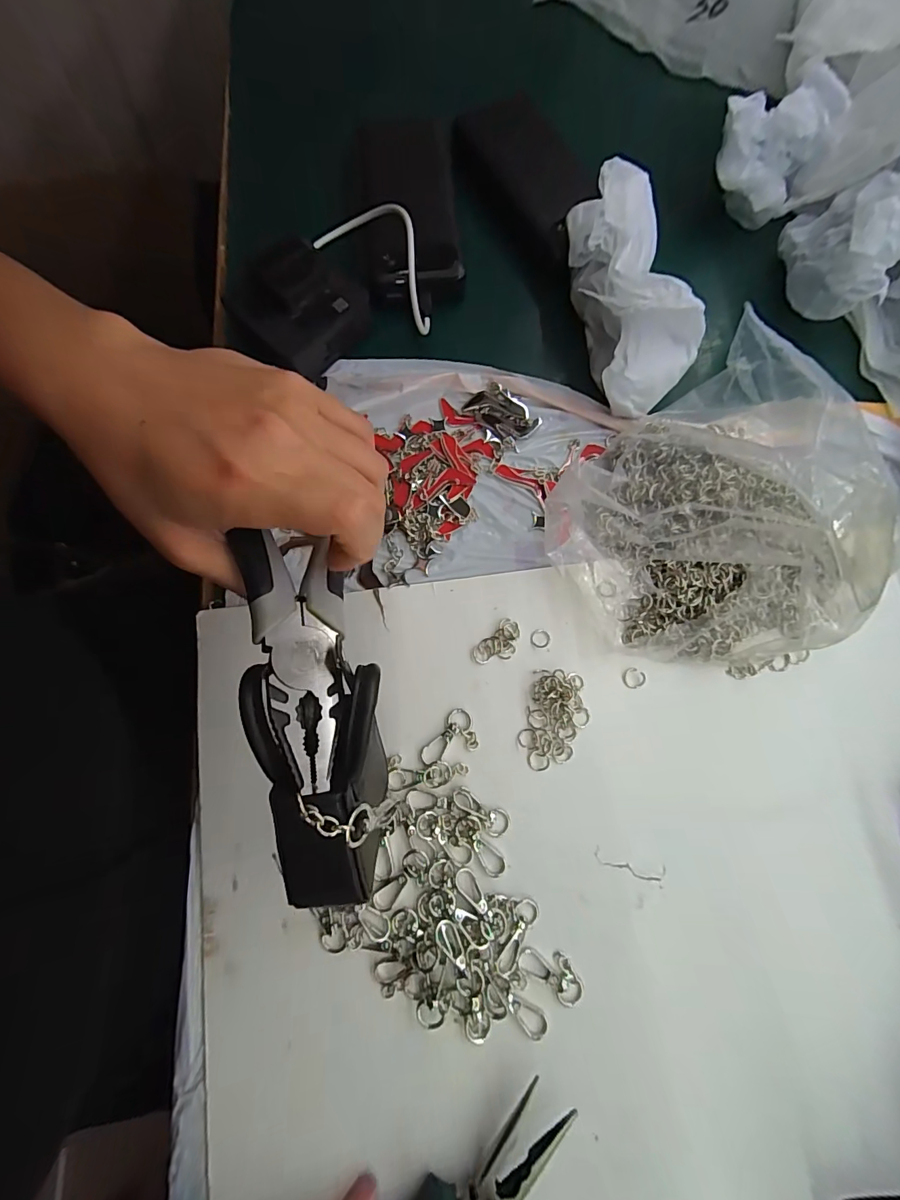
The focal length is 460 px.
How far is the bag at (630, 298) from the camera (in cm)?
31.1
